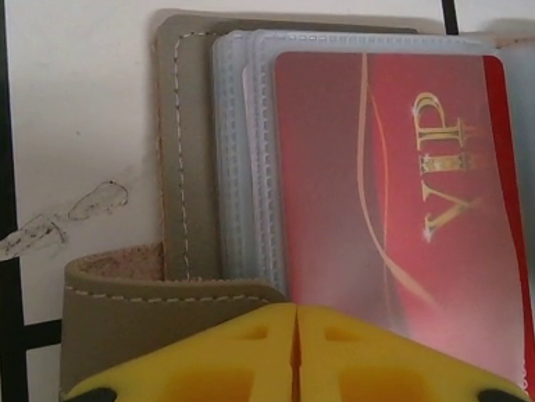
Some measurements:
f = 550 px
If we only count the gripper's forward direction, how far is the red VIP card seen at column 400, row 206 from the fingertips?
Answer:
2.1 cm
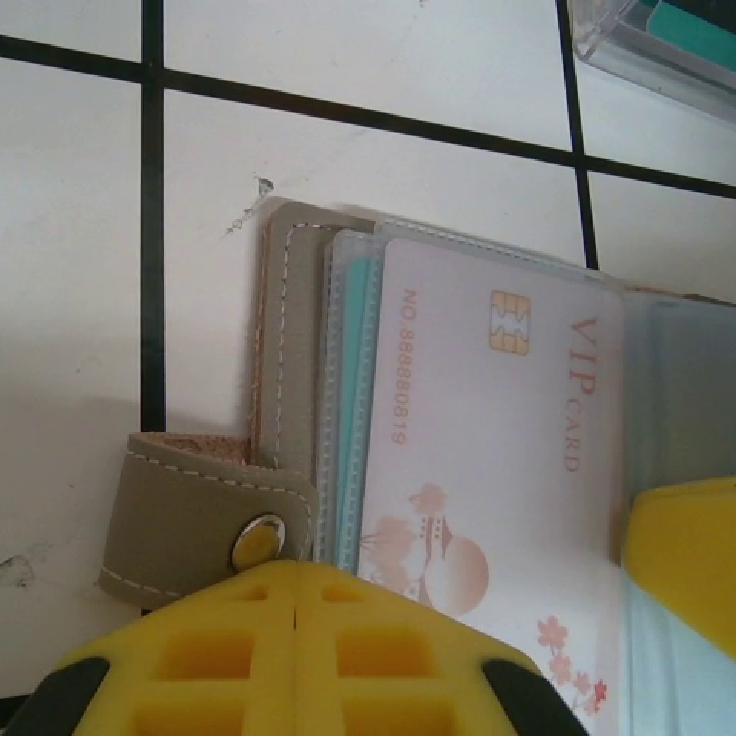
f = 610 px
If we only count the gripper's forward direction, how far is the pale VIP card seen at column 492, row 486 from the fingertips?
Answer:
1.7 cm
